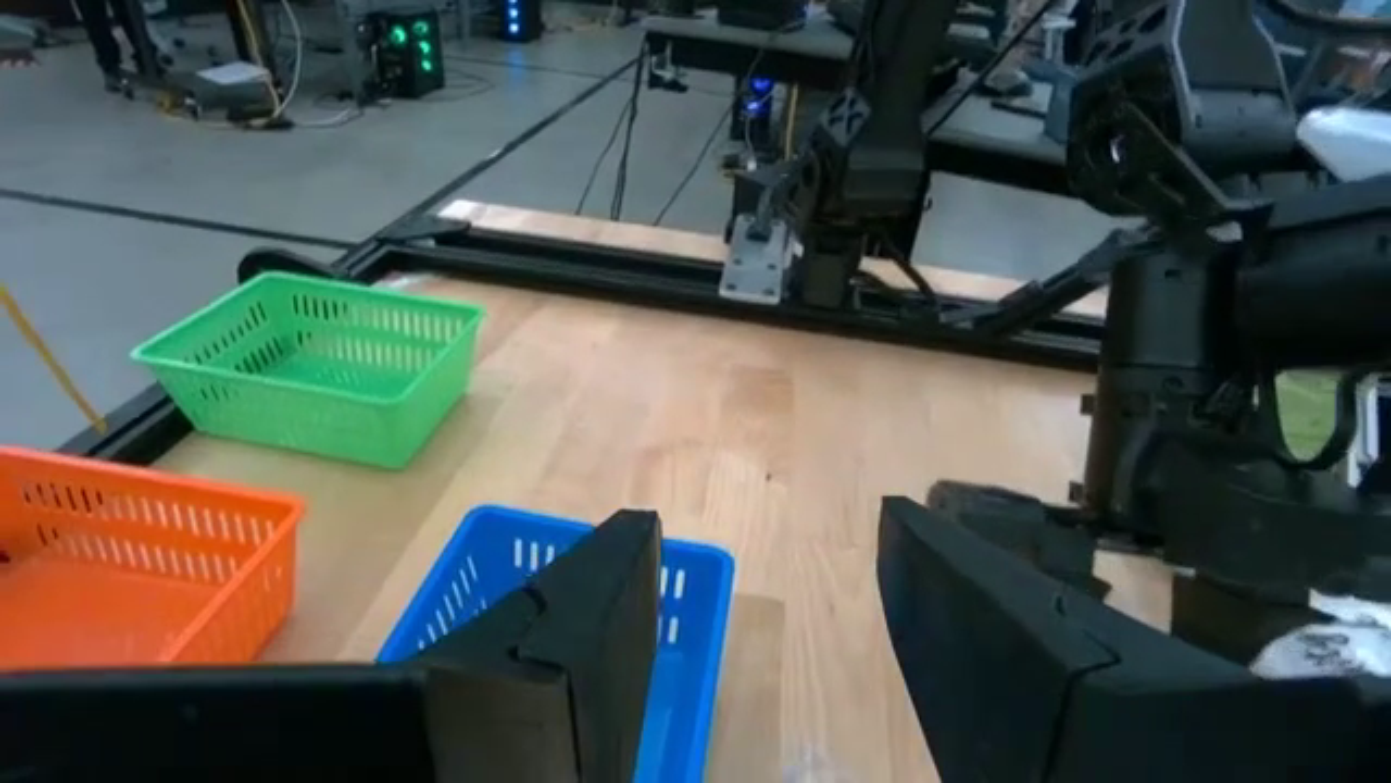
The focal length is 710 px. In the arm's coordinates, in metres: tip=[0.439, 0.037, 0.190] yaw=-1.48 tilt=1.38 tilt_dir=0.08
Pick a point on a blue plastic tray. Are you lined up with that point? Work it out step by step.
Blue plastic tray: pixel (505, 544)
Where the gripper would land if it went straight down: below the image
Offset right in the image ≈ -0.082 m
Offset up in the image ≈ 0.138 m
Image right, in the arm's axes = (cos(yaw), sin(yaw)) = (cos(-1.48), sin(-1.48)) = (0.091, -0.996)
Image up, in the arm's axes = (-sin(yaw), cos(yaw)) = (0.996, 0.091)
Move = offset right × image right + offset up × image up = -0.082 × (0.091, -0.996) + 0.138 × (0.996, 0.091) = (0.130, 0.094) m
Target = tip + move = (0.439, 0.037) + (0.130, 0.094) = (0.569, 0.131) m
Length of the move = √(0.130² + 0.094²) = 0.160 m
Lined up (within 0.02 m)? 0.160 ≥ 0.02, so no
